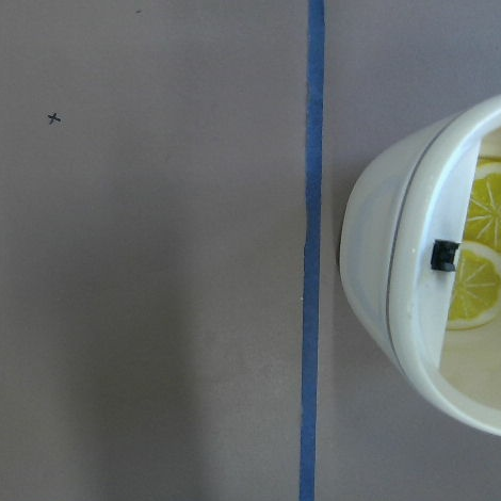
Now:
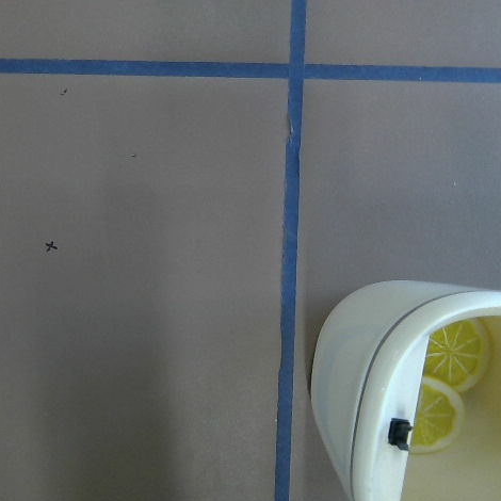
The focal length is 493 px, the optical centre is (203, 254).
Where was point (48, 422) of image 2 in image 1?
[62, 307]
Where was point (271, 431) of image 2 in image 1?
[297, 310]
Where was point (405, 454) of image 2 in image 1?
[450, 286]
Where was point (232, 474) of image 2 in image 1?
[257, 357]
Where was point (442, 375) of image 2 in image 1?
[487, 241]
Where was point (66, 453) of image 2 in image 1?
[83, 338]
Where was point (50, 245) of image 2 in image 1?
[53, 117]
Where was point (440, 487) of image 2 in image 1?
[483, 363]
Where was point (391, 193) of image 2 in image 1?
[429, 39]
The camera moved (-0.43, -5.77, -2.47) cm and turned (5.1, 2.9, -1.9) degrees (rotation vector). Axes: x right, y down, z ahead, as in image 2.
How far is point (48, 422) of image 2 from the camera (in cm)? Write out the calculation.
In image 1: (62, 307)
Lens distortion: small
Without the rotation = (62, 307) rotated by (-5.1, -2.9, 1.9) degrees = (30, 348)
Disparity in y = 348 − 422 = -74 px
Pixels from centre = 348 − 254 = 94 px
Depth = (focal length × move down − pixels from centre × move ahead) / disparity = (493 × (-5.77) − 94 × (-2.47)) / (-74) = (-2844.61 − (-232.18)) / (-74) = -2612.43 / (-74) = 35.3 cm
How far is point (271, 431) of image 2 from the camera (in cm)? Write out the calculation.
In image 1: (297, 310)
Lens distortion: small
Without the rotation = (297, 310) rotated by (-5.1, -2.9, 1.9) degrees = (270, 357)
Disparity in y = 357 − 431 = -74 px
Pixels from centre = 357 − 254 = 103 px
Depth = (focal length × move down − pixels from centre × move ahead) / disparity = (493 × (-5.77) − 103 × (-2.47)) / (-74) = (-2844.61 − (-254.41)) / (-74) = -2590.2 / (-74) = 35.0 cm
